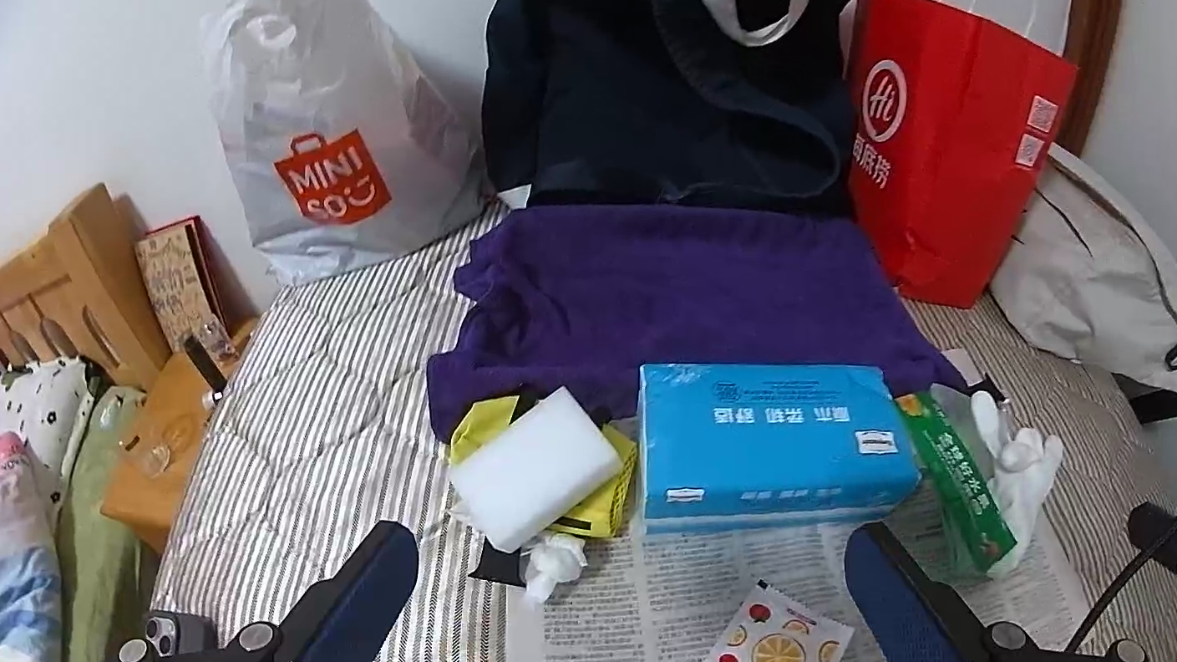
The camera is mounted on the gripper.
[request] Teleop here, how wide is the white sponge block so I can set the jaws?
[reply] Approximately 5.2 cm
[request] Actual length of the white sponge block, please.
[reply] Approximately 7.9 cm
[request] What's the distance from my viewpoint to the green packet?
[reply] Approximately 24.5 cm
